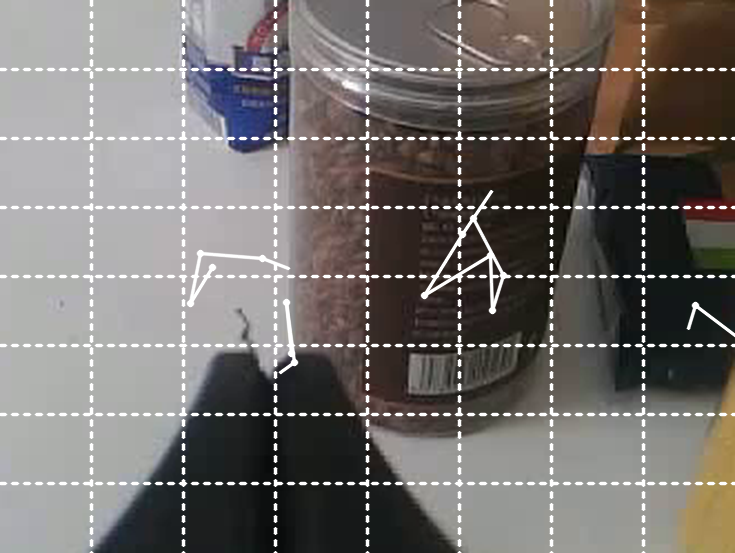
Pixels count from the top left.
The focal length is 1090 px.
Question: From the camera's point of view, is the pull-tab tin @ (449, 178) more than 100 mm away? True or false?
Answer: true

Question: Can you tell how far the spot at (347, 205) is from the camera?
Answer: Roughly 258 mm.

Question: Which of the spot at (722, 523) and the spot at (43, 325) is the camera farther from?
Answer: That's the spot at (43, 325).

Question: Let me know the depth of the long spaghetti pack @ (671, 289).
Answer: Depth: 323 mm.

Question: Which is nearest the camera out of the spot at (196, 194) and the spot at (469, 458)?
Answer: The spot at (469, 458), by the look of it.

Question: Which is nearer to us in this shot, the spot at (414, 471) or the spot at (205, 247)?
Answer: Going with the spot at (414, 471).

